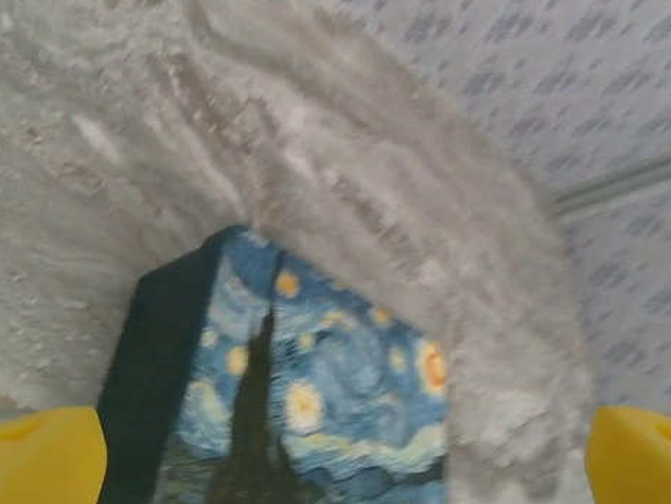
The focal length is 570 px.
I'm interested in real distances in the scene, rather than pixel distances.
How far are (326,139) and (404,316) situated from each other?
0.515 feet

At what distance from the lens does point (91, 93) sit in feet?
0.991

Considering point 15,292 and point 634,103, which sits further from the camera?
point 634,103

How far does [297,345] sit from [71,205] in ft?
0.431

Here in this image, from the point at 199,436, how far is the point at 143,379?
0.140 feet

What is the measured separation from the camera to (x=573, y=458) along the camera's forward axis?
626mm

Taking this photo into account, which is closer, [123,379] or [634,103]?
[123,379]

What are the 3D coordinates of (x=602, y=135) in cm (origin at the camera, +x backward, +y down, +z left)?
(-76.0, -15.9, -36.4)

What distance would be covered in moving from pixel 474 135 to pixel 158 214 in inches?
18.69

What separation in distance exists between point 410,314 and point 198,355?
0.276 metres

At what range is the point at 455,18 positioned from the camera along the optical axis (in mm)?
578

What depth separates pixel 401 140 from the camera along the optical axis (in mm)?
545

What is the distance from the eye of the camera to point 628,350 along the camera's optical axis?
2.567ft

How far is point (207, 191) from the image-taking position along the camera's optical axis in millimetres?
344

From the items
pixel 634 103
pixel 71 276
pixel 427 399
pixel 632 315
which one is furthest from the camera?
pixel 632 315

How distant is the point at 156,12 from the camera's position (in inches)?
13.95

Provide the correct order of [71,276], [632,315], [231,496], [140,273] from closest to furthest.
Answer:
[231,496], [71,276], [140,273], [632,315]

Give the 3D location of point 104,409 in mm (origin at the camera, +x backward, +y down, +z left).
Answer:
(-252, 69, 102)

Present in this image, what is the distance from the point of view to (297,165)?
0.417 metres

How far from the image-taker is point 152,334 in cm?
25.0

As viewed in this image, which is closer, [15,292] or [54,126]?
[15,292]

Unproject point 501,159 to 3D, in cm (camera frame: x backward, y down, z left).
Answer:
(-73.0, -12.0, -21.5)

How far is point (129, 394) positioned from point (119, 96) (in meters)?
0.170
